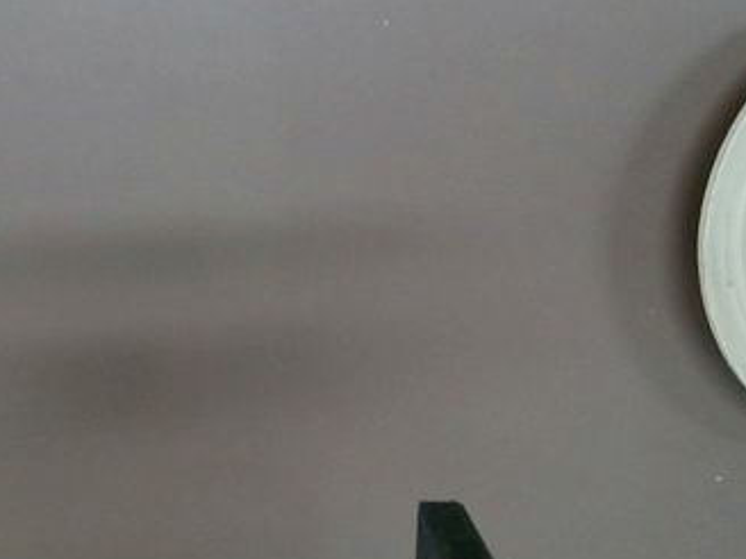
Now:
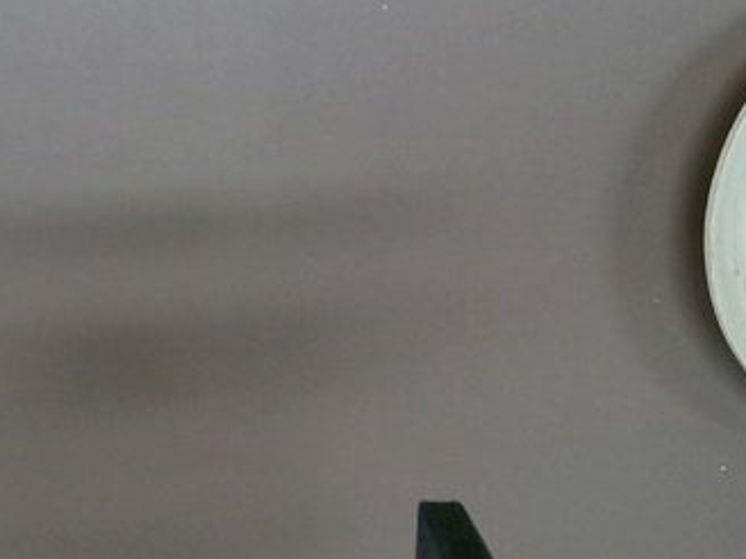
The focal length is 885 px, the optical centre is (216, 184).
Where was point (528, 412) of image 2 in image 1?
[526, 421]
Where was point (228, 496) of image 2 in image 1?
[230, 504]
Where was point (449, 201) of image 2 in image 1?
[448, 212]
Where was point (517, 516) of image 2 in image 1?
[516, 526]
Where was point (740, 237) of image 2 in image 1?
[733, 249]
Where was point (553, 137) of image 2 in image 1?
[550, 150]
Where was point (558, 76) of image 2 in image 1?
[554, 90]
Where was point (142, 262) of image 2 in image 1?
[147, 271]
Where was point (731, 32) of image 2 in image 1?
[722, 49]
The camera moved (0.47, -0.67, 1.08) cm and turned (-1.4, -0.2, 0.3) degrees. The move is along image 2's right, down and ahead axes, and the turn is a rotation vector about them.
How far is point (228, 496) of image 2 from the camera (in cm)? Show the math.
Same point in image 1: (230, 504)
Lens distortion: small
Corrected for the turn = (230, 504) rotated by (1.4, 0.2, -0.3) degrees = (235, 480)
Disparity in y = 480 - 496 = -16 px
Pixels from centre = 480 - 184 = 296 px
Depth = (focal length · move down - pixels from centre · move ahead) / disparity = (885 · (-0.67) - 296 · 1.08) / (-16) = (-592.95 - 319.68) / (-16) = -912.63 / (-16) = 57.0 cm
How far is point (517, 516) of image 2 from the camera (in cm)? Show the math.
Same point in image 1: (516, 526)
Lens distortion: small
Corrected for the turn = (516, 526) rotated by (1.4, 0.2, -0.3) degrees = (518, 500)
Disparity in y = 500 - 516 = -16 px
Pixels from centre = 500 - 184 = 316 px
Depth = (focal length · move down - pixels from centre · move ahead) / disparity = (885 · (-0.67) - 316 · 1.08) / (-16) = (-592.95 - 341.28) / (-16) = -934.23 / (-16) = 58.4 cm
